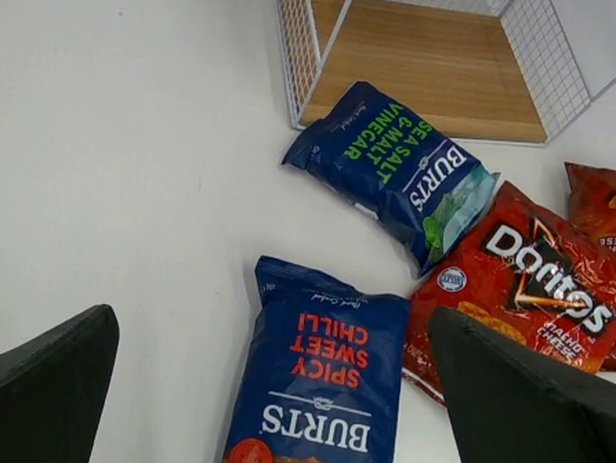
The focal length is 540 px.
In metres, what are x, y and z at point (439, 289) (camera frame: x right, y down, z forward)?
(0.111, 0.049, 0.459)

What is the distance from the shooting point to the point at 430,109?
0.582 m

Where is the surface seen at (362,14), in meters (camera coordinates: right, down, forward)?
(0.062, -0.247, 0.625)

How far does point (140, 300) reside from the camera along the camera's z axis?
0.408 meters

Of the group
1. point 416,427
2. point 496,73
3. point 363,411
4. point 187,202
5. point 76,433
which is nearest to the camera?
point 76,433

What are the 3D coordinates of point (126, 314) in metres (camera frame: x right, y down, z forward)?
(-0.138, 0.063, 0.400)

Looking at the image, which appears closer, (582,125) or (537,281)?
(537,281)

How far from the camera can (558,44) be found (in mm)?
714

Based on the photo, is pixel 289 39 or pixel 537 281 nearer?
pixel 537 281

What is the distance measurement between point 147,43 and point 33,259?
0.814 feet

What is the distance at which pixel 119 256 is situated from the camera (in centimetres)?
42.0

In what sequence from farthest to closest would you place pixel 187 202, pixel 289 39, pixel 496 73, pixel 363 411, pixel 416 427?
pixel 496 73, pixel 289 39, pixel 187 202, pixel 416 427, pixel 363 411

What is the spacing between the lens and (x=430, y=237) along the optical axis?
0.473 m

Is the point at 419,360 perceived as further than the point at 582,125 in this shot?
No

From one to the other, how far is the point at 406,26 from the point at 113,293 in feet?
1.482

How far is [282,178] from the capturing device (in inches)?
19.66

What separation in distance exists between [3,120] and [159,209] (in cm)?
15.3

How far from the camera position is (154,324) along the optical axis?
403mm

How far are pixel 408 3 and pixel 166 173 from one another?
382 millimetres

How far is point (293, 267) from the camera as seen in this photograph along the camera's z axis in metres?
0.428

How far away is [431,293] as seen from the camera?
46.0 cm

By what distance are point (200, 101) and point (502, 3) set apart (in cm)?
45.9

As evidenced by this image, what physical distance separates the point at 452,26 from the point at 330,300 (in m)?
0.418
